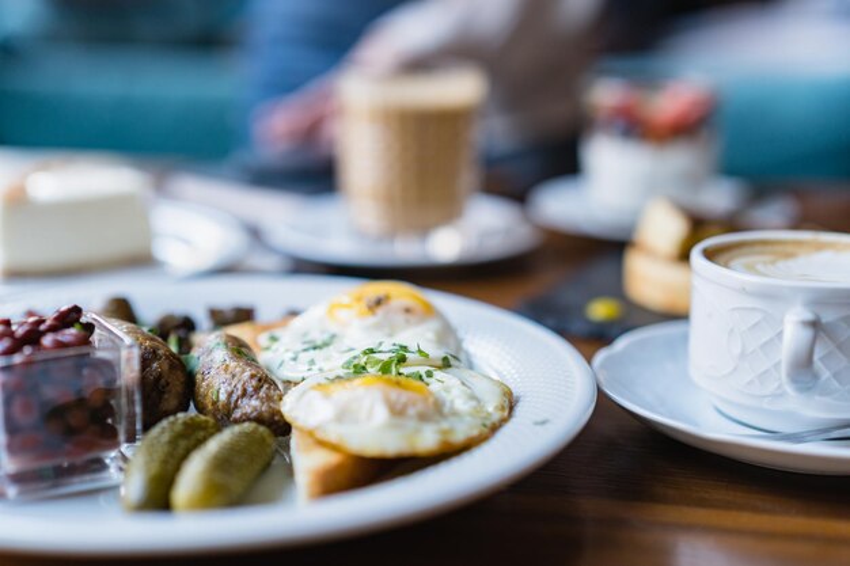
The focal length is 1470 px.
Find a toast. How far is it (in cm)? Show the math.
Location: (664, 257)
Opposite edges: (649, 308), (679, 206)
Apparent size = √((679 - 649)² + (308 - 206)²) = 106 px
Actual size ≈ 5.3 cm
Depth = focal length · actual size / apparent size = 1470 · 5.3 / 106 = 73.5 cm
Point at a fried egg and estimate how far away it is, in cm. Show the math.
Location: (401, 409)
Opposite edges: (284, 411), (509, 406)
Apparent size = √((509 - 284)² + (411 - 406)²) = 225 px
Actual size ≈ 7.8 cm
Depth = focal length · actual size / apparent size = 1470 · 7.8 / 225 = 51.0 cm
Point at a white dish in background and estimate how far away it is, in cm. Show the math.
Location: (428, 250)
Opposite edges: (262, 236), (537, 236)
Apparent size = 537 - 262 = 275 px
Actual size ≈ 15.9 cm
Depth = focal length · actual size / apparent size = 1470 · 15.9 / 275 = 85.0 cm
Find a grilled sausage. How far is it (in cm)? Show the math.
Location: (158, 376)
Opposite edges: (132, 323), (171, 414)
Apparent size = √((171 - 132)² + (414 - 323)²) = 99 px
Actual size ≈ 3.7 cm
Depth = focal length · actual size / apparent size = 1470 · 3.7 / 99 = 54.9 cm
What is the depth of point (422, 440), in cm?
49.8
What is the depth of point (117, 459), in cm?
51.8
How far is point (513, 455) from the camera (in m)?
0.484
